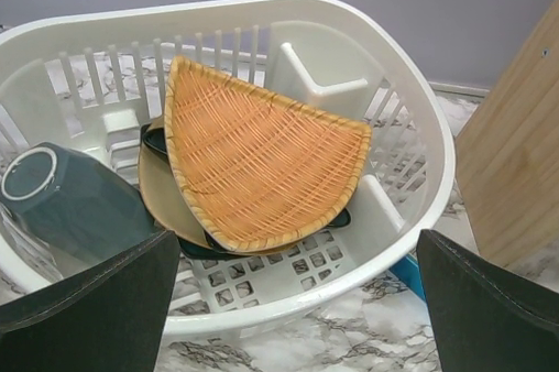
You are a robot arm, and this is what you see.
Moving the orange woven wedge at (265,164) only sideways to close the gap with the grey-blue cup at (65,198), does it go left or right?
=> Left.
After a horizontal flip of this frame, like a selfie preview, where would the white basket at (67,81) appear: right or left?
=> Right.
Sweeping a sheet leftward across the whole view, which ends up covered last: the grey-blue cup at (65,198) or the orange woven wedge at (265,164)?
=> The grey-blue cup.
